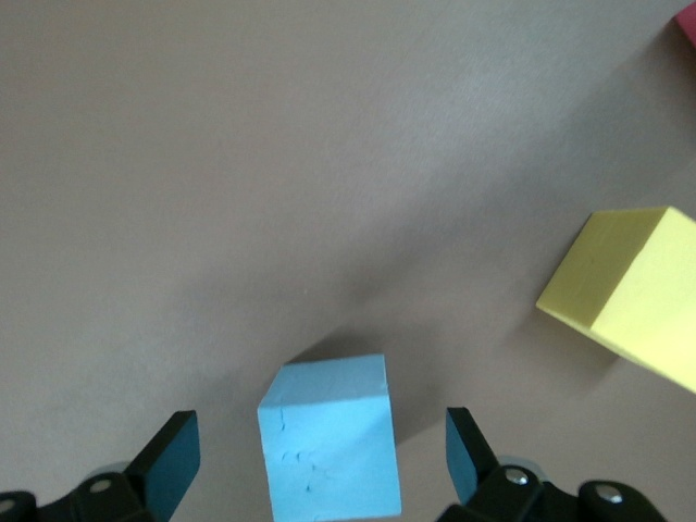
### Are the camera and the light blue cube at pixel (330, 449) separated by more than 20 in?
no

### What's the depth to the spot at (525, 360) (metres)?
~0.245 m

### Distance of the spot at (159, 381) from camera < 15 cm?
no

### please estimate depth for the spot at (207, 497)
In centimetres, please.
~25.8 cm

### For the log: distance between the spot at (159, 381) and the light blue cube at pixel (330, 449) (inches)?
~4.7 in

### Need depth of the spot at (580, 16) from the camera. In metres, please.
~0.227 m

